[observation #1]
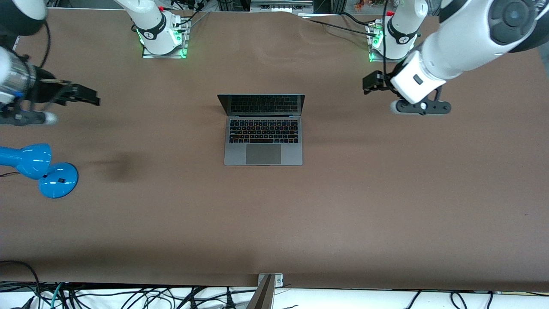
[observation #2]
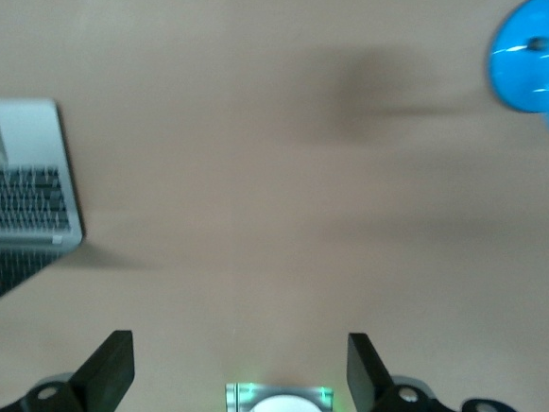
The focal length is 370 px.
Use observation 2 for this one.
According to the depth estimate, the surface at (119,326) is 0.63 meters from the camera.
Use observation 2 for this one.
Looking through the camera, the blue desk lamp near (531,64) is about 0.45 meters away.
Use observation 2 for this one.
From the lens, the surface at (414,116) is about 0.49 meters away.
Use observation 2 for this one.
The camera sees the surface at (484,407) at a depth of 0.10 meters.
